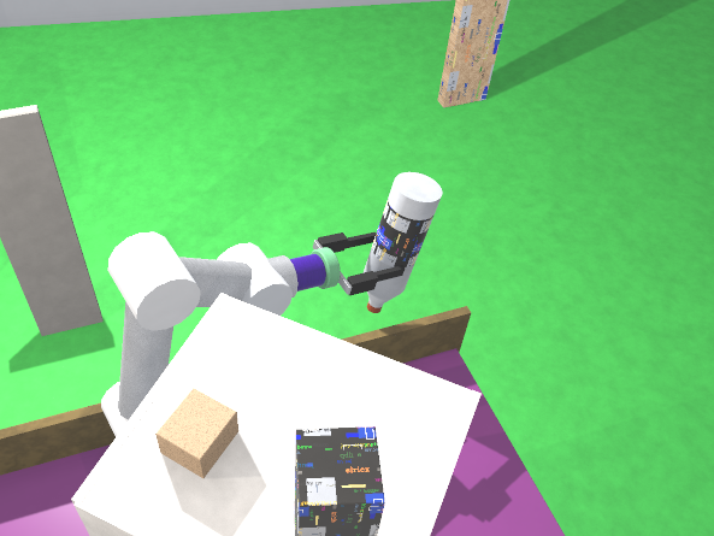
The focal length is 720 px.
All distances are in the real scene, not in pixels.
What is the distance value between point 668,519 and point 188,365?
185.8 cm

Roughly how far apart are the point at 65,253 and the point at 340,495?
1.906 meters

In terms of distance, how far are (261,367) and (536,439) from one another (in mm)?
1684

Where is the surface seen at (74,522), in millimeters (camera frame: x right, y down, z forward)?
(-521, 469, 1297)

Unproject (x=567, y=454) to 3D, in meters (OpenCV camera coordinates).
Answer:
(0.661, 0.589, 2.328)

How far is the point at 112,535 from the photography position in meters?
0.764

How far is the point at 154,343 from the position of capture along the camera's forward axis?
1087mm

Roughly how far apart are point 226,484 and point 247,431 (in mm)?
67

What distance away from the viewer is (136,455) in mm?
788

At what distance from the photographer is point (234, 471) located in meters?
0.786

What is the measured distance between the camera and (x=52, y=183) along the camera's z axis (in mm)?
2036

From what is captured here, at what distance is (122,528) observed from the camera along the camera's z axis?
0.733m

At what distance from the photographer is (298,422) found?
83.3 centimetres

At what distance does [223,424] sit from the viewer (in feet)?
2.537

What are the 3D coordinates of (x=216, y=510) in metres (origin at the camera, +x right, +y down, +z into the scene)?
(-0.149, 0.256, 0.755)

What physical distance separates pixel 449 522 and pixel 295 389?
2.115 feet

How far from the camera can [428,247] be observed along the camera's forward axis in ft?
9.507

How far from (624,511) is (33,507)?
1691mm
